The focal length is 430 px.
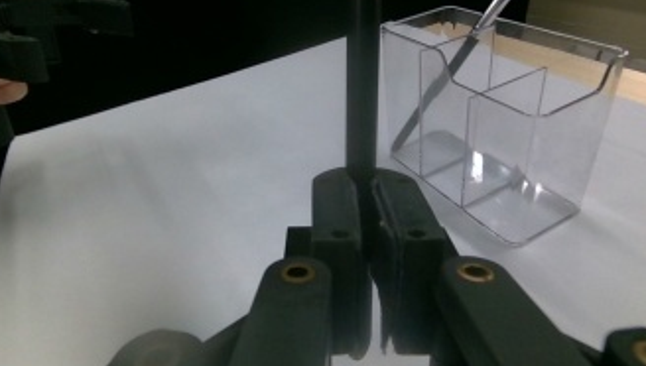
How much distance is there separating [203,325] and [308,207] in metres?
0.104

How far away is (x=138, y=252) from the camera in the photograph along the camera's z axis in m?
0.285

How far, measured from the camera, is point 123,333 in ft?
0.765

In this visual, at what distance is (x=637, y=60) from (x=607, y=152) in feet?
4.283

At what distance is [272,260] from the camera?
0.261 m

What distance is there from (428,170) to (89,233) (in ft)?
0.806

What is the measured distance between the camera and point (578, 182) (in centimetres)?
23.6

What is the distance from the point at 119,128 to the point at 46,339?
0.849 feet

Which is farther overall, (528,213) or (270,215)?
(270,215)

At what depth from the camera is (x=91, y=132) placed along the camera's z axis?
0.446m

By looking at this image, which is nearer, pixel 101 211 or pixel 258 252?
pixel 258 252

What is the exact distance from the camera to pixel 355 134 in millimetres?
84

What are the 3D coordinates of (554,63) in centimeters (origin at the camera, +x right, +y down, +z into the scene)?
(12.8, -6.6, 23.6)

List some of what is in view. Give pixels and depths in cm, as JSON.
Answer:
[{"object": "organiser", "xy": [501, 121], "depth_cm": 21.0}, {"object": "black handle", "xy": [361, 61], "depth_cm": 8.0}]

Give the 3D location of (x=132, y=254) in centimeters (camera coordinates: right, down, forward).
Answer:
(-12.6, 4.8, 28.3)

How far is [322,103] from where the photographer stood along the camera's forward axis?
1.389ft

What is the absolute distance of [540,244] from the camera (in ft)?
0.792
